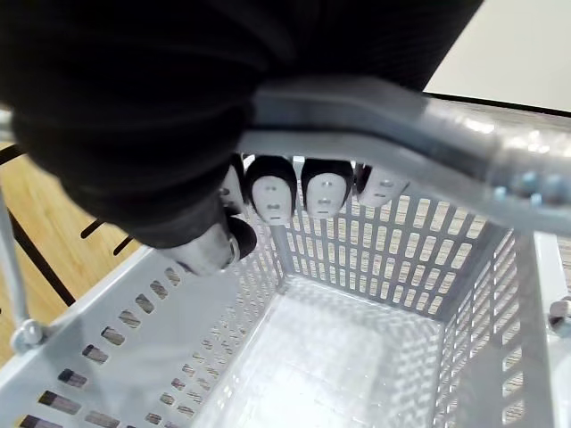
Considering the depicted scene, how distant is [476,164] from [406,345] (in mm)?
310

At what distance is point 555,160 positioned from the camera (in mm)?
48

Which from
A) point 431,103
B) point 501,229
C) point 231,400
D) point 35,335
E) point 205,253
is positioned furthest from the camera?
point 231,400

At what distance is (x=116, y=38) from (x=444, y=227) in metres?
0.261

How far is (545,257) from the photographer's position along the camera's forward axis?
0.149 metres

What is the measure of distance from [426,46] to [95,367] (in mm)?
224

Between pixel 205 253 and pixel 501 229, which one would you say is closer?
pixel 205 253

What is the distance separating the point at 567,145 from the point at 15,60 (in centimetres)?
9.6

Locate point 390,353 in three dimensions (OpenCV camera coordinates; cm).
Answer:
(12.5, 14.4, 30.0)

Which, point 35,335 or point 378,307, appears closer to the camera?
point 35,335

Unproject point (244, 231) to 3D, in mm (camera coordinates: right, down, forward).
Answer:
(-14, 3, 113)

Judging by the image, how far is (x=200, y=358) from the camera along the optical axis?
0.258 metres

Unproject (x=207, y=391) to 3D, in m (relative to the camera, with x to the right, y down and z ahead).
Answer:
(-0.073, 0.173, 0.277)

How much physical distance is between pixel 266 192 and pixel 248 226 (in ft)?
0.098

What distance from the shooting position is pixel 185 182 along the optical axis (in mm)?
61

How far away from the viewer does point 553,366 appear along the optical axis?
4.19 inches

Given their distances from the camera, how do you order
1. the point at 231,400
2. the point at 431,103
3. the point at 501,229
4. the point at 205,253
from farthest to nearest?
the point at 231,400 > the point at 501,229 > the point at 205,253 > the point at 431,103

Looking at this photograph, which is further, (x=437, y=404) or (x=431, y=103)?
(x=437, y=404)

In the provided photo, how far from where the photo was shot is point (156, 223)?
0.215 feet

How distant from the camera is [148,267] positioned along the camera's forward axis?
193mm

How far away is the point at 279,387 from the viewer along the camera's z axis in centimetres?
29.4

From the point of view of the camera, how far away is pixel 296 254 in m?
0.355

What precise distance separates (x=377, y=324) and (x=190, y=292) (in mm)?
228
